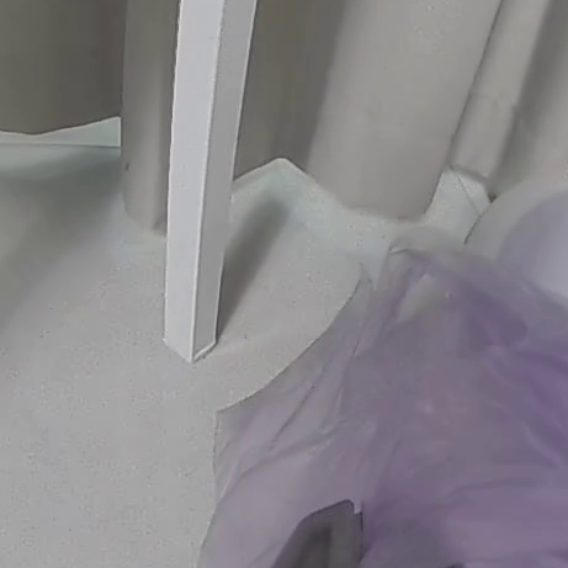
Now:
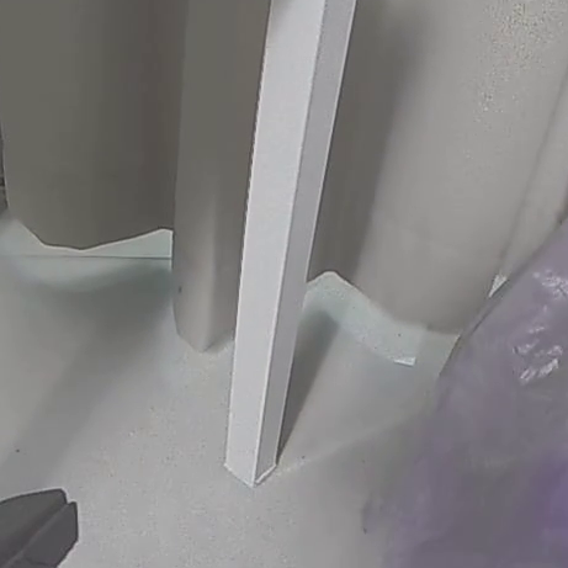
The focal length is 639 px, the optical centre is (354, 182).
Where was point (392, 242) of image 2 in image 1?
[344, 126]
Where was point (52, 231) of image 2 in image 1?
[5, 116]
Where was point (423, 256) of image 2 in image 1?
[372, 139]
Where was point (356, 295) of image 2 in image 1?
[310, 183]
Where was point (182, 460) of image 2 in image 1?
[123, 333]
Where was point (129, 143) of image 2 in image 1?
[81, 23]
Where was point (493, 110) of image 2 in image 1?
out of view
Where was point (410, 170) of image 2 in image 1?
[362, 52]
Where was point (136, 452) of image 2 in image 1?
[77, 326]
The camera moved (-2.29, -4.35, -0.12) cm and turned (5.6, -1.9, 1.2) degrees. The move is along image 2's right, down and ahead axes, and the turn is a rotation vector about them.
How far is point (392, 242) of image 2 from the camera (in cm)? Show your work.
In image 1: (344, 126)
Lens distortion: small
With the camera's turn undone = (344, 126) rotated by (-5.6, 1.9, -1.2) degrees = (365, 189)
Disparity in y = 189 - 242 = -53 px
Pixels from centre = 189 - 182 = 7 px
Depth = (focal length × move down - pixels from centre × move ahead) / disparity = (639 × (-4.35) - 7 × (-0.12)) / (-53) = (-2779.65 - (-0.84)) / (-53) = -2778.81 / (-53) = 52.4 cm
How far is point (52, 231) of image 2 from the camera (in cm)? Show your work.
In image 1: (5, 116)
Lens distortion: too large to triangulate
Depth ≈ 51.6 cm
